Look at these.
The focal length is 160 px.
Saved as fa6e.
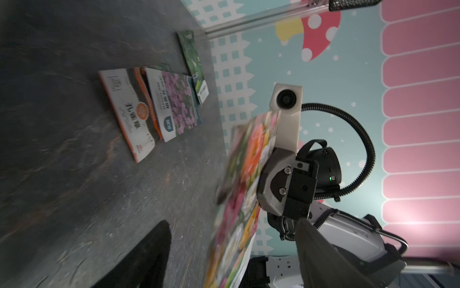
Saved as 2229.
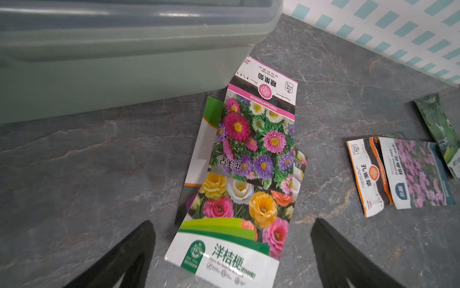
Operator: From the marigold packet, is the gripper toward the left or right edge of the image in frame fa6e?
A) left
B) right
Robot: B
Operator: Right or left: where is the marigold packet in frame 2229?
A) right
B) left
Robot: A
